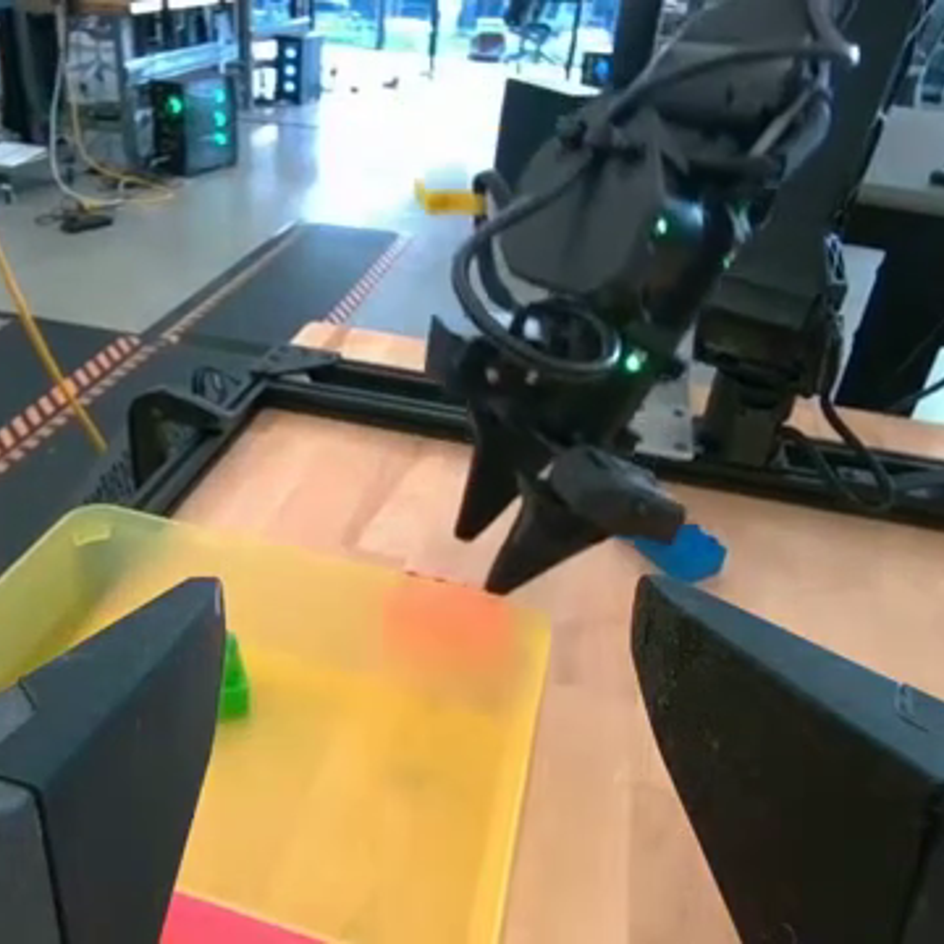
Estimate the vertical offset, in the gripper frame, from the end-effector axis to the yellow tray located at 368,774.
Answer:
20.7 centimeters down
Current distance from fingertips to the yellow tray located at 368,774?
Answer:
30.6 centimeters
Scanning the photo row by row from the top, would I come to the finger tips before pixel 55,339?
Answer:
no
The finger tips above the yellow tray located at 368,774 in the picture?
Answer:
yes
